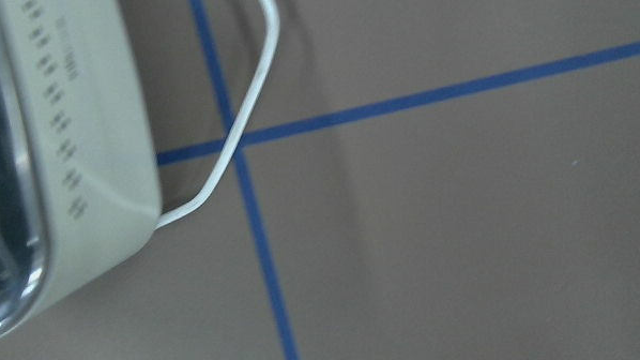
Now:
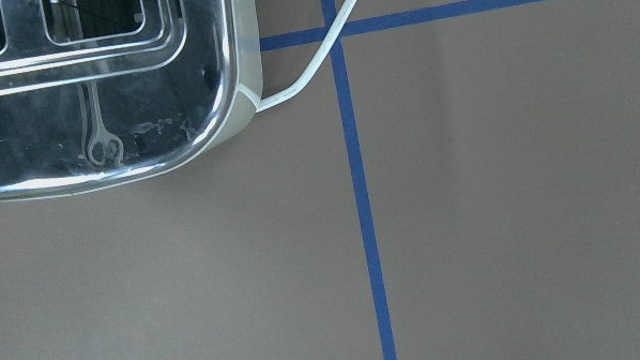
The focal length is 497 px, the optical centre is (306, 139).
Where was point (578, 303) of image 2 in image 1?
out of view
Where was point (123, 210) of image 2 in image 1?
[34, 331]
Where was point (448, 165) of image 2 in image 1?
[358, 269]
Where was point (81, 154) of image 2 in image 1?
out of view
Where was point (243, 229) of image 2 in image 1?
[154, 346]
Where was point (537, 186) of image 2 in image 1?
[451, 287]
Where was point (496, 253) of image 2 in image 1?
[415, 358]
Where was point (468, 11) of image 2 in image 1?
[364, 115]
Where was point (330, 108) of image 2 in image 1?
[235, 218]
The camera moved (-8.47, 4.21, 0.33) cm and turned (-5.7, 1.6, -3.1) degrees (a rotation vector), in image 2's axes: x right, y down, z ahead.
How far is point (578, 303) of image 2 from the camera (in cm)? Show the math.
In image 1: out of view, so can't triangulate
Depth by eye: about 39.1 cm
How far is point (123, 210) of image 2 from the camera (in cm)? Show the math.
In image 1: (34, 331)
Lens distortion: small
With the camera's turn undone = (34, 331) rotated by (5.7, -1.6, 3.1) degrees = (16, 264)
Shift in x = 16 - 123 = -107 px
Pixels from centre = 16 - 306 = -290 px
Depth = (focal length * move right - pixels from centre * move ahead) / shift = (497 * (-8.47) - (-290) * 0.33) / (-107) = (-4209.59 - (-95.7)) / (-107) = -4113.89 / (-107) = 38.4 cm
